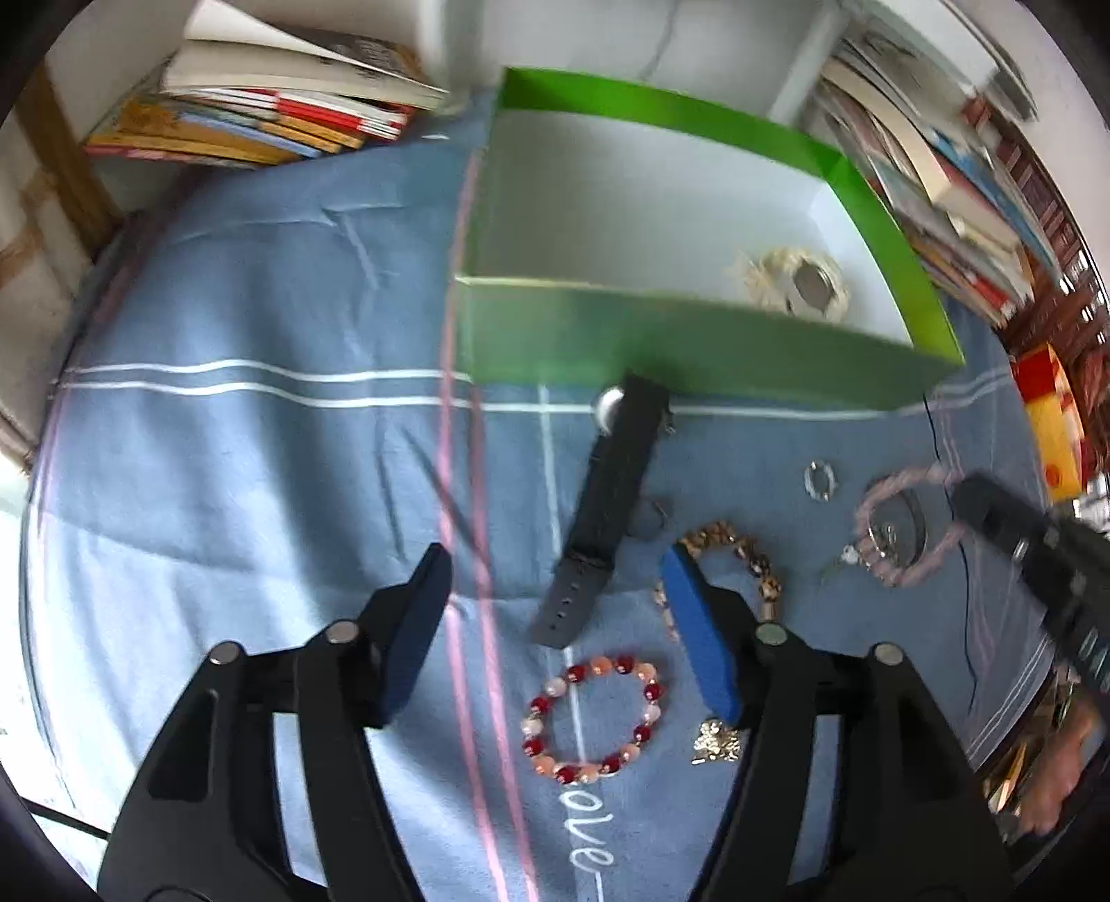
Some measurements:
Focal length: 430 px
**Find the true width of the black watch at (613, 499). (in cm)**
2.0 cm

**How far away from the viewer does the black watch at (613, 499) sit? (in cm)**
14.9 cm

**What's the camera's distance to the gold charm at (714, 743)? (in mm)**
132 mm

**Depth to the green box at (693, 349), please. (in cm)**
16.3 cm

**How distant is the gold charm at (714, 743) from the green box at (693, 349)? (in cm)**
16.3 cm

